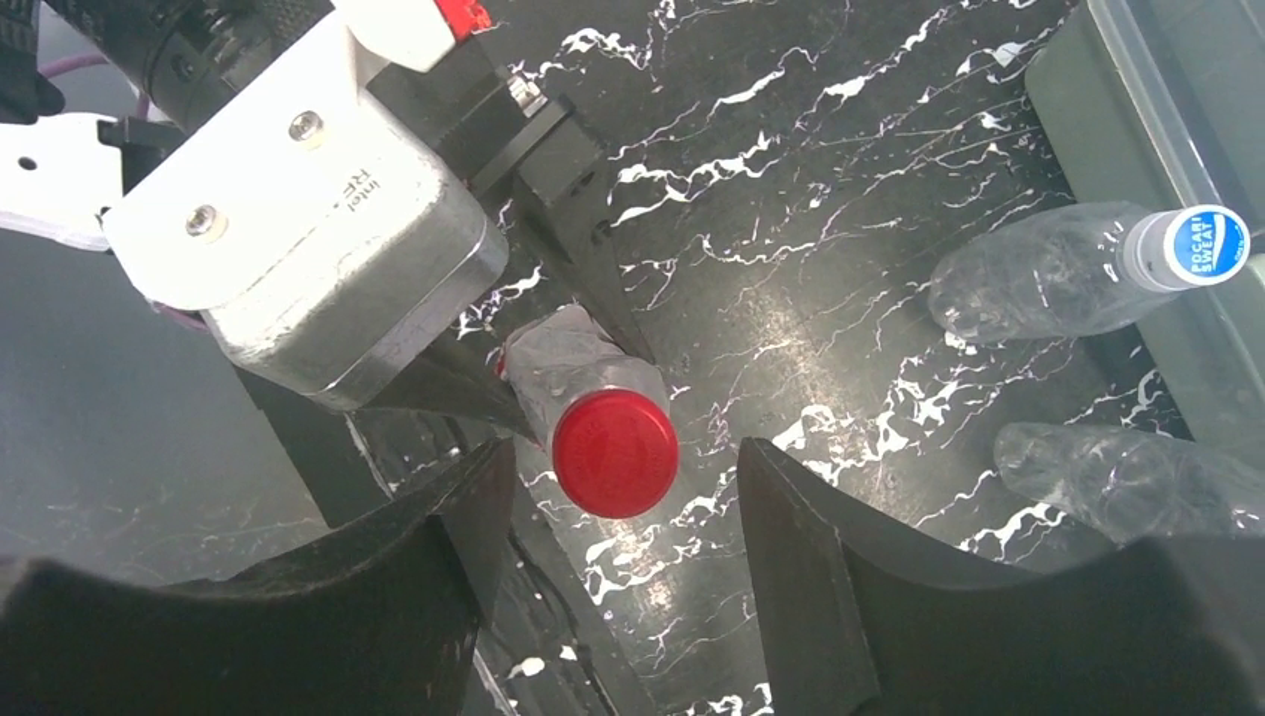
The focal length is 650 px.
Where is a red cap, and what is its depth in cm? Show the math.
Pixel: (616, 451)
Opposite edges: (615, 390), (615, 518)
Size in the image = 518 − 390 = 128 px
Real size ≈ 3.2 cm
Depth = focal length × real size / size in the image = 650 × 3.2 / 128 = 16.2 cm
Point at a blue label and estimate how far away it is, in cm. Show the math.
Pixel: (1210, 246)
Opposite edges: (1195, 273), (1225, 213)
Size in the image = √((1225 − 1195)² + (273 − 213)²) = 67 px
Real size ≈ 2.4 cm
Depth = focal length × real size / size in the image = 650 × 2.4 / 67 = 23.3 cm
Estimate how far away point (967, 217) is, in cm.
44.5
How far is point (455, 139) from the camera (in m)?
0.097
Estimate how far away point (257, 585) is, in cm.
6.5
